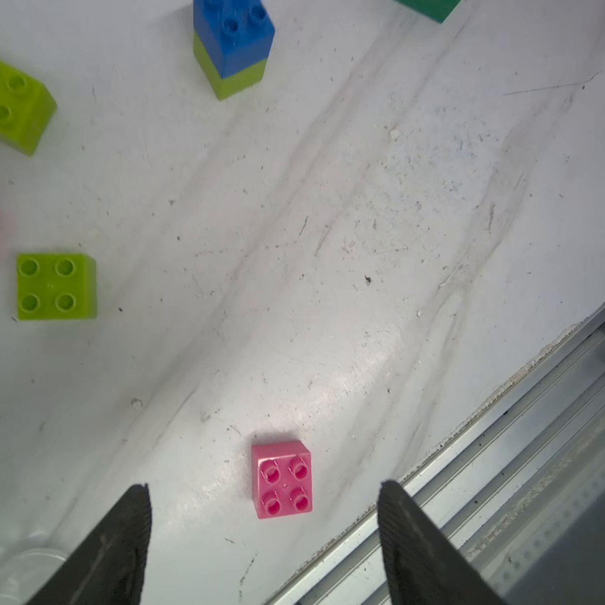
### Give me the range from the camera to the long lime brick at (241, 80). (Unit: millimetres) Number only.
199

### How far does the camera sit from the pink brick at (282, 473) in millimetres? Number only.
192

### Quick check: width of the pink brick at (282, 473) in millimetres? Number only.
34

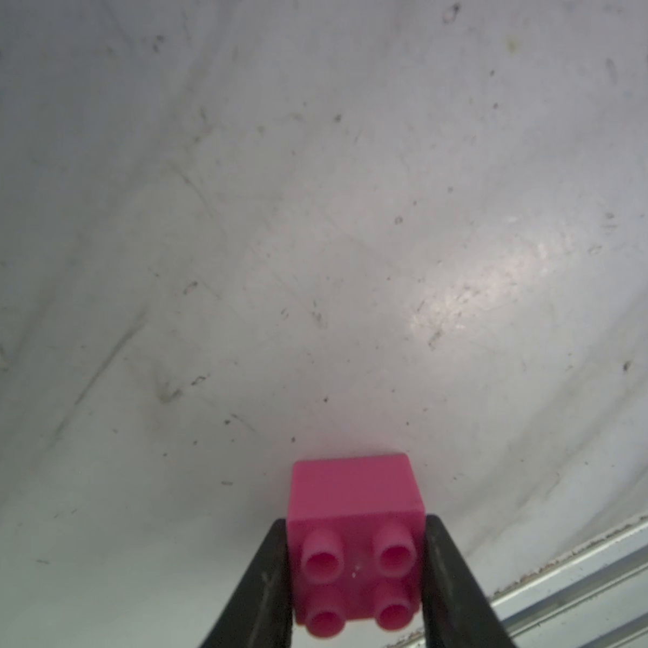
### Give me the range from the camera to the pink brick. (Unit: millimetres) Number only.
80

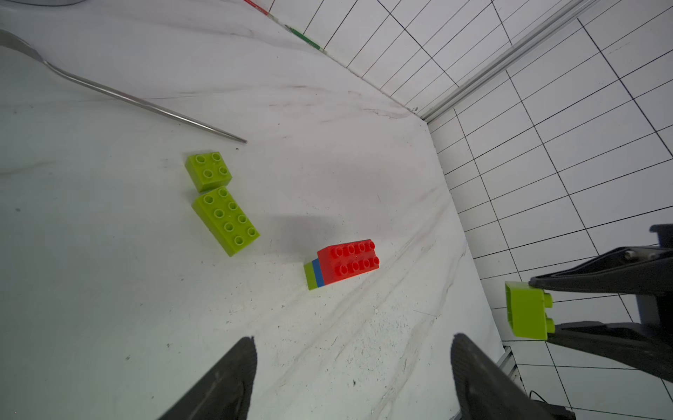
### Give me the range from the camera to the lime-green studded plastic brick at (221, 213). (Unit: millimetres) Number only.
241

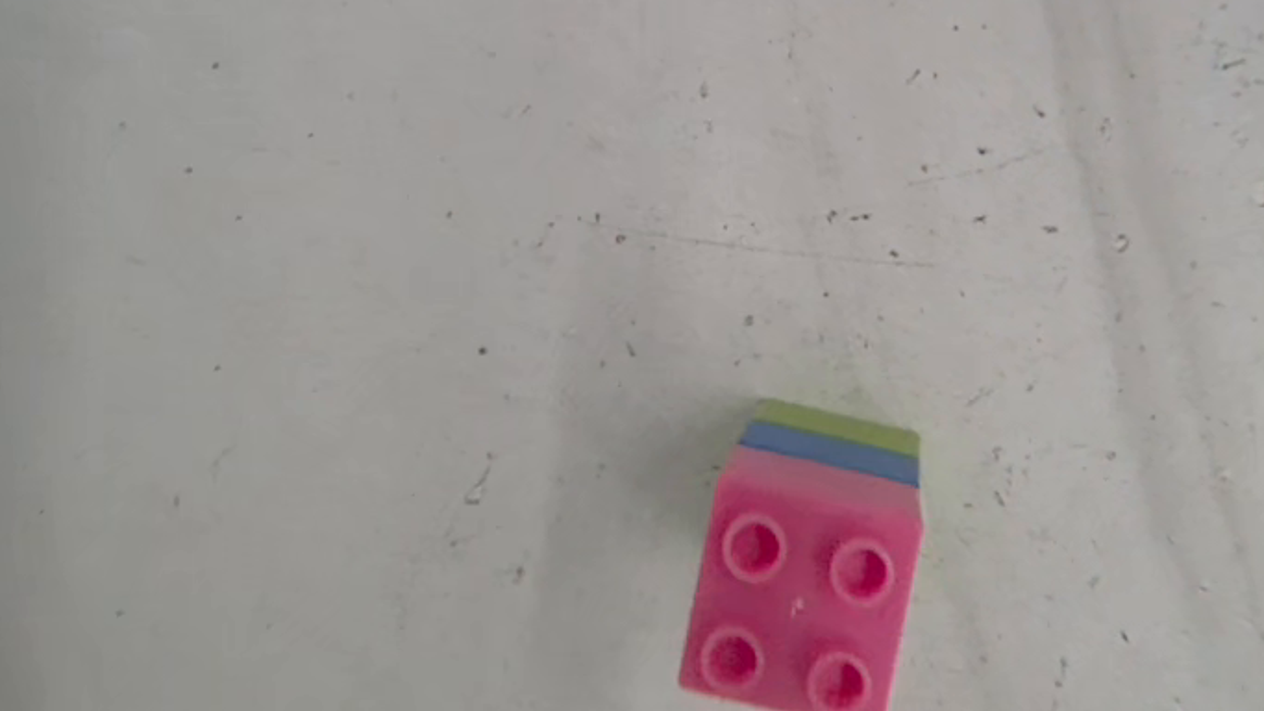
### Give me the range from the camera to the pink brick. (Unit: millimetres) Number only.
178

